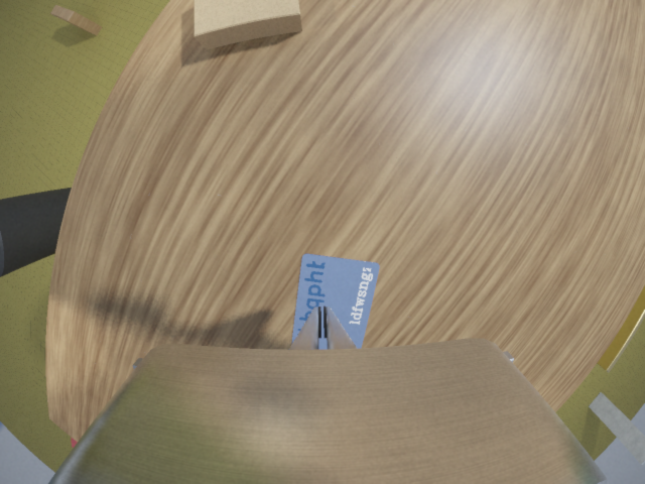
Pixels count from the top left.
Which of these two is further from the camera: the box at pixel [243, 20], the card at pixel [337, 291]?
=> The card
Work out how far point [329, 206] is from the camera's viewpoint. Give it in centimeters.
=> 19.0 cm
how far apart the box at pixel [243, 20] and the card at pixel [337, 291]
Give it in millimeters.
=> 191 mm
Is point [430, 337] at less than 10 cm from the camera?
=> No
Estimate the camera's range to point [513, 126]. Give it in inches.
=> 6.9 in
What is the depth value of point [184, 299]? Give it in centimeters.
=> 20.6 cm
